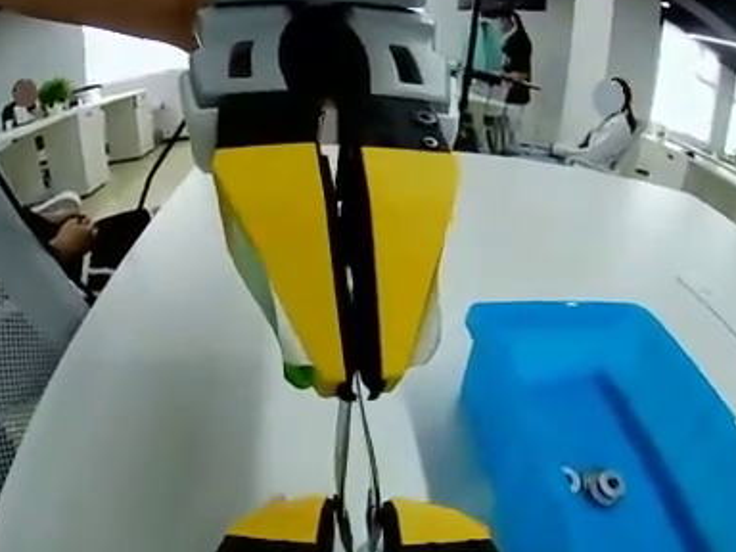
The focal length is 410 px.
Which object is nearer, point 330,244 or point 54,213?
point 330,244

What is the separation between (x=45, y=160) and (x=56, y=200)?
8.317 ft

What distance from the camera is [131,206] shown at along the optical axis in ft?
7.828

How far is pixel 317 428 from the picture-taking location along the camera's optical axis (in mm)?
184

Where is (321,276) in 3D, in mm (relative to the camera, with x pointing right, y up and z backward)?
(-9, 0, -75)

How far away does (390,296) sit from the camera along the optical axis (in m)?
0.076

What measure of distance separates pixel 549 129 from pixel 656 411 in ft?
15.179

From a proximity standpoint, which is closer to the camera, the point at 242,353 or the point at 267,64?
the point at 267,64

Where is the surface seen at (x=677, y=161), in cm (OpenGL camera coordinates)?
(224.9, 90.3, -223.8)

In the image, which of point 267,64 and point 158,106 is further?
point 158,106

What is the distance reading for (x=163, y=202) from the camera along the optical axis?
2412 millimetres

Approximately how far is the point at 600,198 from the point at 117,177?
3.619 m

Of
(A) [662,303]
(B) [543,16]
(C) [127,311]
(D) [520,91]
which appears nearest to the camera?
(C) [127,311]

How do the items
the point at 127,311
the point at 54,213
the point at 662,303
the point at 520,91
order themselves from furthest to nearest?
1. the point at 520,91
2. the point at 54,213
3. the point at 662,303
4. the point at 127,311

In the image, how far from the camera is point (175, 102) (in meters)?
3.705

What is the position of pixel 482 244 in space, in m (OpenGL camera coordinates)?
(0.109, 0.032, -0.377)

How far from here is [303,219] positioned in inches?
3.06

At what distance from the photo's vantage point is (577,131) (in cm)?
358.1

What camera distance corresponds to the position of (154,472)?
14.9 cm

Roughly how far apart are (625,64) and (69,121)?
193.12 inches

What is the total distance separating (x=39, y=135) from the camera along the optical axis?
7.645 feet

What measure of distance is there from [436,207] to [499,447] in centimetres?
11.7

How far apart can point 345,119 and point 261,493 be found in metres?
0.146
